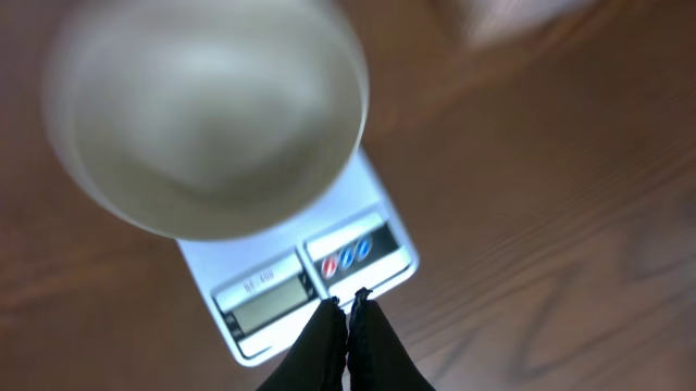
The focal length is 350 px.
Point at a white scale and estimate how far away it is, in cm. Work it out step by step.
Pixel: (339, 250)
Endpoints: (208, 308), (396, 213)
Size in pixels = sqrt((396 - 208)^2 + (308 - 213)^2) = 211 px
Actual size ≈ 15.6 cm
Distance from the camera = focal length * actual size / size in pixels = 350 * 15.6 / 211 = 25.9 cm
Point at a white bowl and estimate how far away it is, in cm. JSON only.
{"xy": [207, 93], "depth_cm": 26.5}
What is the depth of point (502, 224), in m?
0.31
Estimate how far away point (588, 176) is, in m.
0.33
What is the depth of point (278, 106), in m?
0.27
